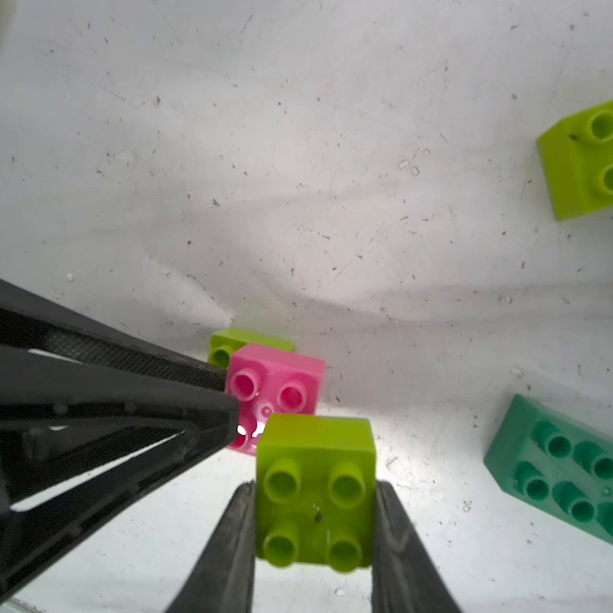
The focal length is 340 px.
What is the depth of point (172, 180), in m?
0.153
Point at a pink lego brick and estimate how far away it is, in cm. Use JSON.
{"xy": [273, 377], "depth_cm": 11.3}
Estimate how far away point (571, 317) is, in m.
0.135
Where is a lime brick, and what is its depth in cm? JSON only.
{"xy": [316, 454], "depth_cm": 8.8}
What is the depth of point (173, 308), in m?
0.157
